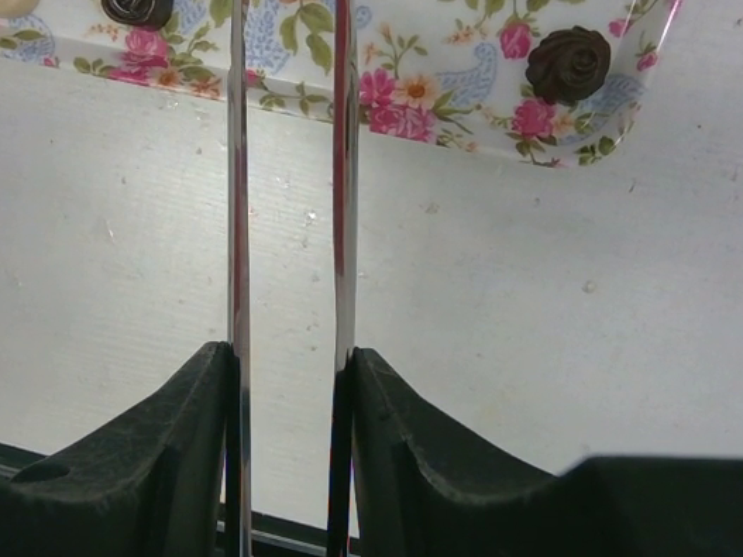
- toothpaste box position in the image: Not in this picture
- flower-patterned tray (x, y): [440, 88]
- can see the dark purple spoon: No
